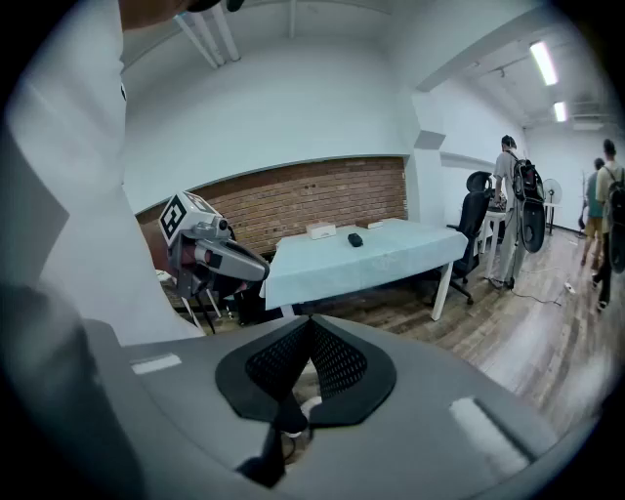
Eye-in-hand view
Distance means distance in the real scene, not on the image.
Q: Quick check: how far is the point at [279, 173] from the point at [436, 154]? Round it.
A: Approximately 1.7 metres.
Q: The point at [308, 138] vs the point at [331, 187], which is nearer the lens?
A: The point at [308, 138].
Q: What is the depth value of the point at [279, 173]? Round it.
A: Approximately 1.3 metres.
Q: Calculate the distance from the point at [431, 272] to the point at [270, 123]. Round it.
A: Approximately 2.2 metres.
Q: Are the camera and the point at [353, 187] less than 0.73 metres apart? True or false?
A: False.
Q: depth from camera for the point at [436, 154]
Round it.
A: Approximately 1.2 metres.
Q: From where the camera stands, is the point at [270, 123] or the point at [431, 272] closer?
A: The point at [270, 123].
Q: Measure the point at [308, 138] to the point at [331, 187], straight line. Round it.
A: Approximately 0.5 metres.
